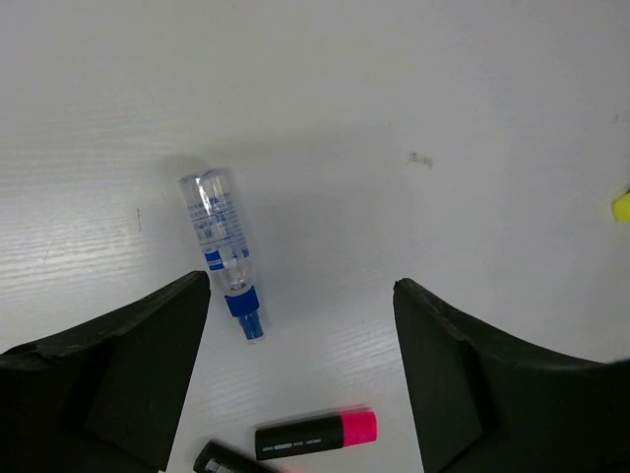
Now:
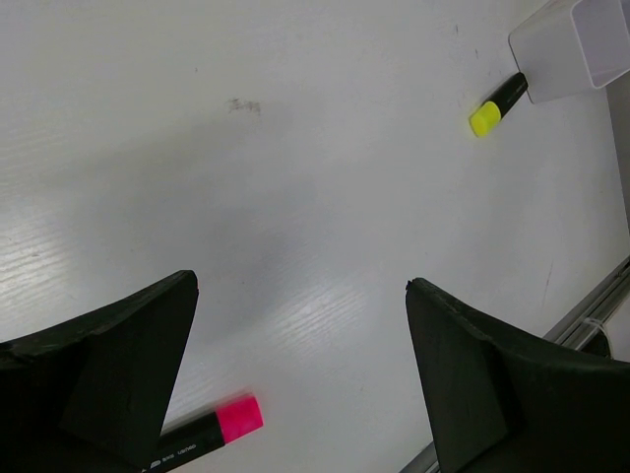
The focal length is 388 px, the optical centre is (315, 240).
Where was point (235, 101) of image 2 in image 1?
[414, 154]
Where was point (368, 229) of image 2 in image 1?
[498, 287]
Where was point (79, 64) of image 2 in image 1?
[309, 109]
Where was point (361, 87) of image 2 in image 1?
[518, 159]
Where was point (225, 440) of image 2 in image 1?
[344, 444]
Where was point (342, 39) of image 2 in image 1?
[510, 115]
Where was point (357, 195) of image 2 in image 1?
[495, 254]
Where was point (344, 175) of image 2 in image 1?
[487, 234]
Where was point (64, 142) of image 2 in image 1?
[285, 167]
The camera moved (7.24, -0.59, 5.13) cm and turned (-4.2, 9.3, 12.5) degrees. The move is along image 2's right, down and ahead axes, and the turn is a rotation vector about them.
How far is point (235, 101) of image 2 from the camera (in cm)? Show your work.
Match in image 1: (414, 154)
Lens distortion: small
With the camera's turn undone = (414, 154) rotated by (4.2, -9.3, -12.5) degrees = (327, 114)
Shift in x = 327 − 235 = 92 px
Pixels from centre = 327 − 315 = 12 px
Depth = (focal length × move right − pixels from centre × move ahead) / shift = (388 × 7.24 − 12 × 5.13) / 92 = (2809.12 − 61.56) / 92 = 2747.56 / 92 = 29.9 cm
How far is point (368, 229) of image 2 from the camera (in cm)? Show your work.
Match in image 1: (498, 287)
Lens distortion: small
With the camera's turn undone = (498, 287) rotated by (4.2, -9.3, -12.5) degrees = (428, 225)
Shift in x = 428 − 368 = 60 px
Pixels from centre = 428 − 315 = 113 px
Depth = (focal length × move right − pixels from centre × move ahead) / shift = (388 × 7.24 − 113 × 5.13) / 60 = (2809.12 − 579.69) / 60 = 2229.43 / 60 = 37.2 cm
